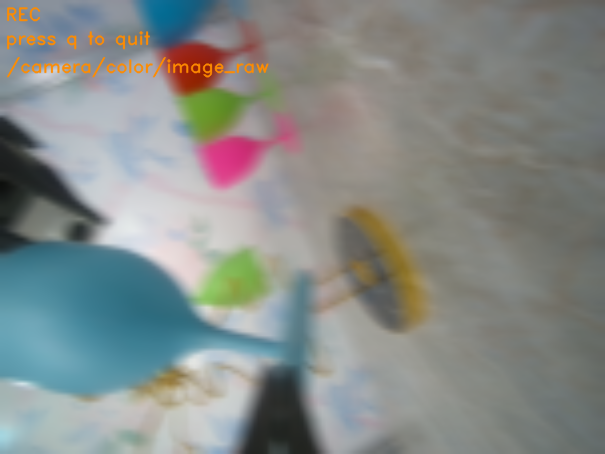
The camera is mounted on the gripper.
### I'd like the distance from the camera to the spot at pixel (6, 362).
Somewhere near 105 mm.

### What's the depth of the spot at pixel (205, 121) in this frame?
Looks like 439 mm.

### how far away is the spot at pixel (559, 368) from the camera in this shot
163 mm from the camera.

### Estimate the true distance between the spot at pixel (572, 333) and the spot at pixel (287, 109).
Roughly 419 mm.

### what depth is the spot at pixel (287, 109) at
Estimated at 445 mm.

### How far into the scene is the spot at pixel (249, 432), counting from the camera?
61 mm.

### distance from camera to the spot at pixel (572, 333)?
It's roughly 149 mm from the lens.

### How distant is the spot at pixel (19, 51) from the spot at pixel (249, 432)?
Best guess: 919 mm.

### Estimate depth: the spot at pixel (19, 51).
About 542 mm from the camera.

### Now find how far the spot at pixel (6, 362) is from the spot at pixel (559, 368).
It comes to 296 mm.

